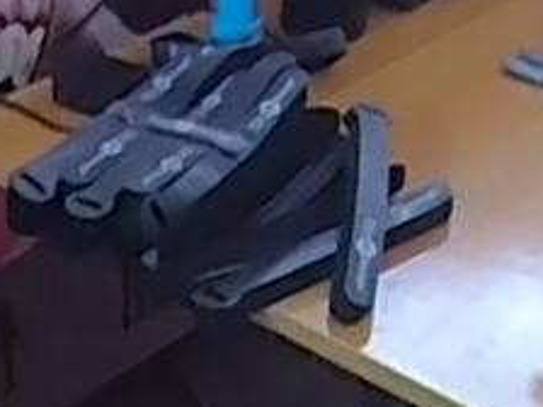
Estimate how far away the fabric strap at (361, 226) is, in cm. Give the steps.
Edges: (372, 104), (353, 323)
True size ≈ 13.3 cm
Size in the image = √((372 - 353)² + (323 - 104)²) = 220 px
Focal length ≈ 1390 px
Distance from the camera = focal length · true size / size in the image = 1390 · 13.3 / 220 = 84.0 cm
